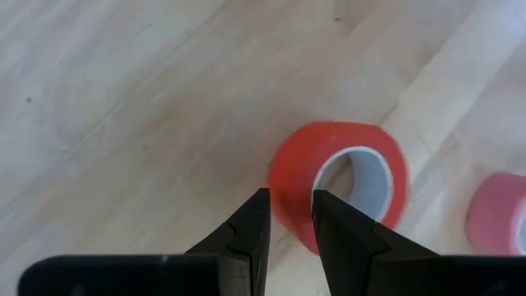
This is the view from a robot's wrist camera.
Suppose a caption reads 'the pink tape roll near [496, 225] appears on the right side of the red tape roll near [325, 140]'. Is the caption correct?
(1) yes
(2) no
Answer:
1
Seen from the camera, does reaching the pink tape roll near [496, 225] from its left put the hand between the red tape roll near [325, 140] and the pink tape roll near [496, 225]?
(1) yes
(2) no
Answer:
1
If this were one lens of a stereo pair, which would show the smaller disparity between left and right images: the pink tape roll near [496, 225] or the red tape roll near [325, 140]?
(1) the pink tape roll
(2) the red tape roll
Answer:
1
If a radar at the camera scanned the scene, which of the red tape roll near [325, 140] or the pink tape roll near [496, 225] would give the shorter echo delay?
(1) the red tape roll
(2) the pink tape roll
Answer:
1
